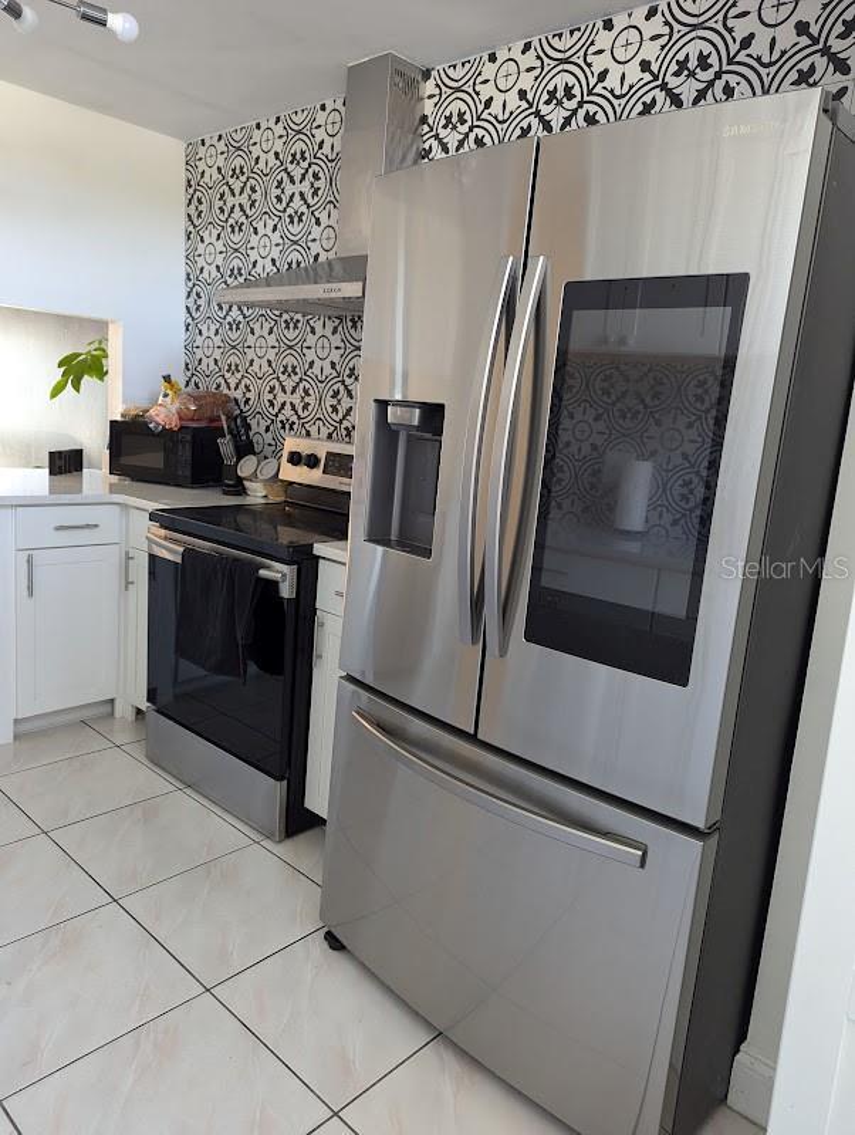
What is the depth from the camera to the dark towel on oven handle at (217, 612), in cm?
243.6
